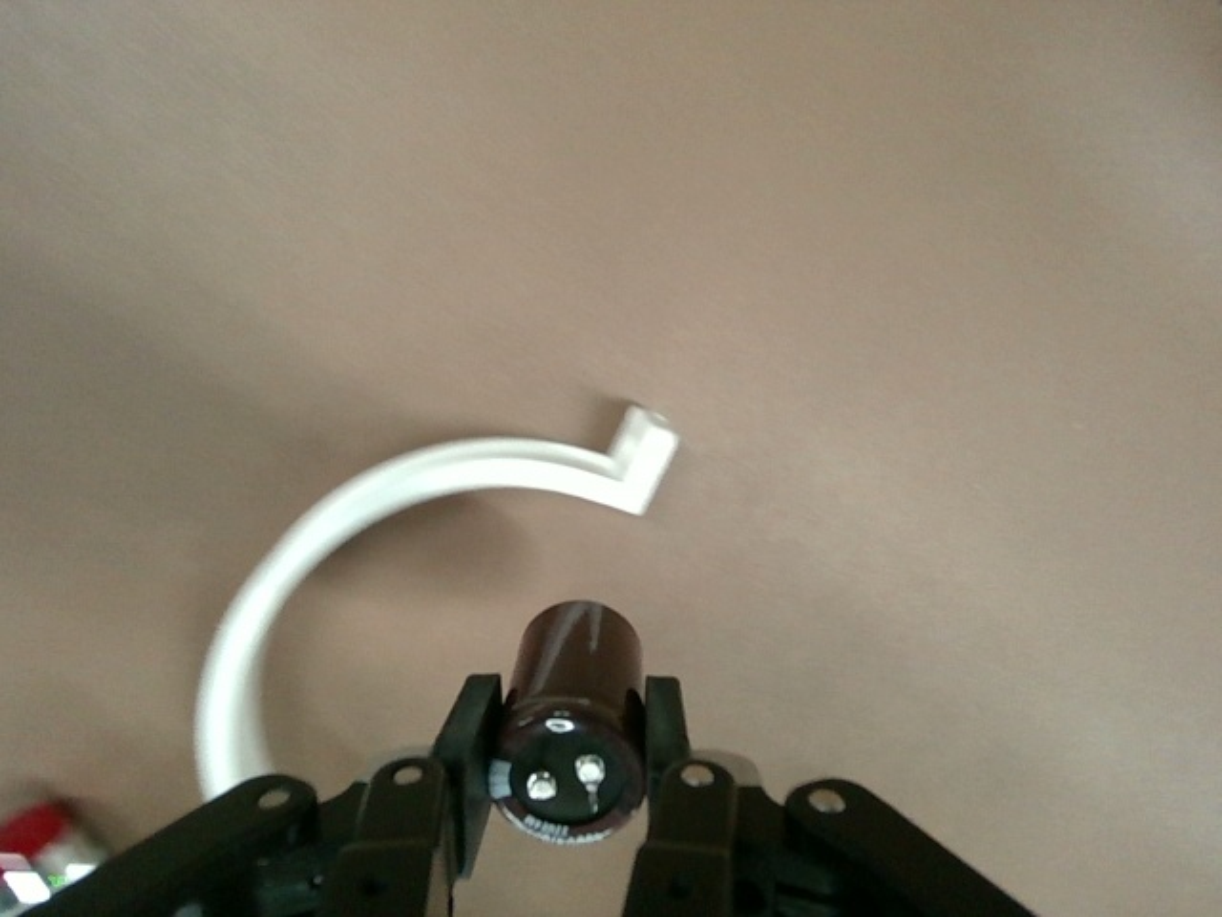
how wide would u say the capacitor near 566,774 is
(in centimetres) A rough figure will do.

Best guess: 3 cm.

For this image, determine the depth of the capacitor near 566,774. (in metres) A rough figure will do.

The depth is 0.13 m.

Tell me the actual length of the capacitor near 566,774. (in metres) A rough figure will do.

I make the capacitor near 566,774 about 0.05 m.

